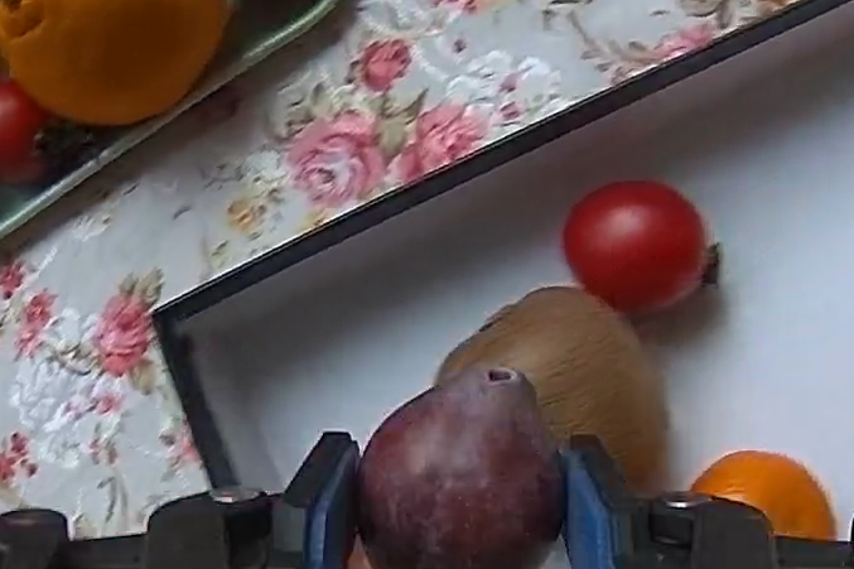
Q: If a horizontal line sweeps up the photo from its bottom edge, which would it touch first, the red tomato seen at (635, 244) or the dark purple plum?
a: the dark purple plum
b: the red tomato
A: a: the dark purple plum
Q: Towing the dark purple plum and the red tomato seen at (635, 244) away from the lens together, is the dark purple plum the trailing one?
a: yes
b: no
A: a: yes
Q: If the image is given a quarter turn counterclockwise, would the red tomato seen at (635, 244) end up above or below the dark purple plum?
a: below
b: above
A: b: above
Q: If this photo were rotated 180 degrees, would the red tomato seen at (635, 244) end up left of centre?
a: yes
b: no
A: a: yes
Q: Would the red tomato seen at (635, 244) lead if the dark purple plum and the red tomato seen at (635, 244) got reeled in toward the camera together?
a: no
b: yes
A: a: no
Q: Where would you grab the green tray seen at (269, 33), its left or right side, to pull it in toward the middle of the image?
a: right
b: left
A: a: right
